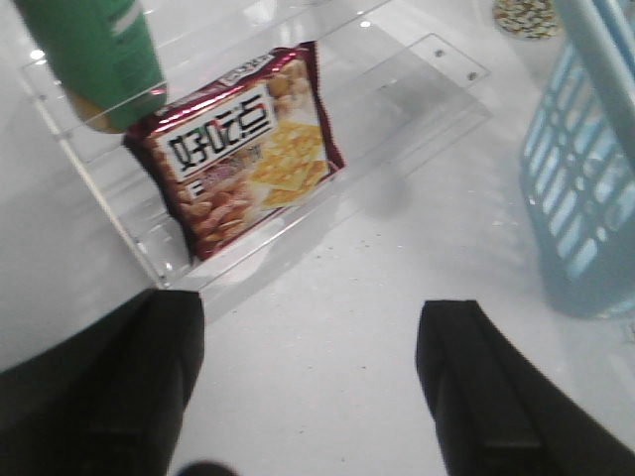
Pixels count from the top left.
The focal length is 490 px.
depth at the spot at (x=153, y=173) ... 320 millimetres
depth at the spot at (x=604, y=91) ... 242 millimetres
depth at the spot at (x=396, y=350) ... 354 millimetres
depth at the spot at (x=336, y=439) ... 323 millimetres
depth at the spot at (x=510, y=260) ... 391 millimetres
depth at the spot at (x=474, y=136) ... 461 millimetres
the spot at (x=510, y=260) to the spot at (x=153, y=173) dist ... 278 millimetres
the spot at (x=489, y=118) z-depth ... 472 millimetres
